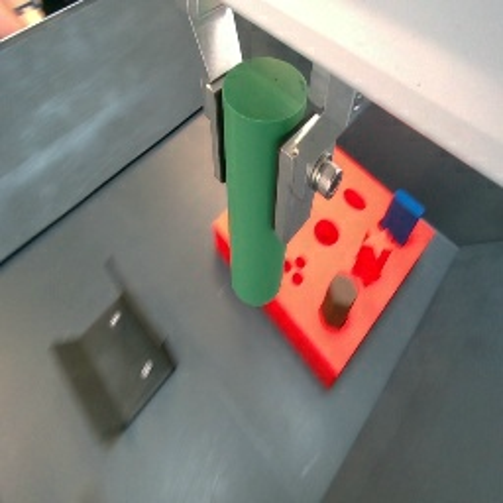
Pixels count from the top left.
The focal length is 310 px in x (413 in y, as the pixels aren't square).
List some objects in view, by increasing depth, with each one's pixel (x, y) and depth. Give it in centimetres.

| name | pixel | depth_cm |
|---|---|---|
| brown peg | [340, 295] | 34.1 |
| blue block | [403, 211] | 40.2 |
| red board with holes | [335, 232] | 45.0 |

